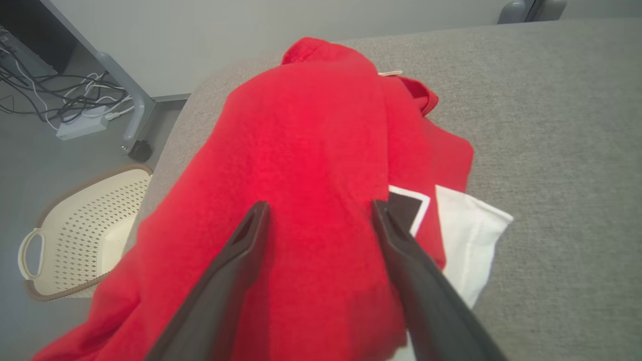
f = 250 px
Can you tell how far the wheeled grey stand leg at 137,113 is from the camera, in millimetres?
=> Around 761 millimetres.
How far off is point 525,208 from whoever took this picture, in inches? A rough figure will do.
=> I'd say 6 inches.
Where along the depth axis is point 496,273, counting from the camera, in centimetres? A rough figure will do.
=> The camera is 14 centimetres from point 496,273.
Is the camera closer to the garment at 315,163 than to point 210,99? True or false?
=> True.
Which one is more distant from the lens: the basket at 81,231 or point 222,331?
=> The basket at 81,231, by depth.
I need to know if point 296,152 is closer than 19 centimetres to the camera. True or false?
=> True.
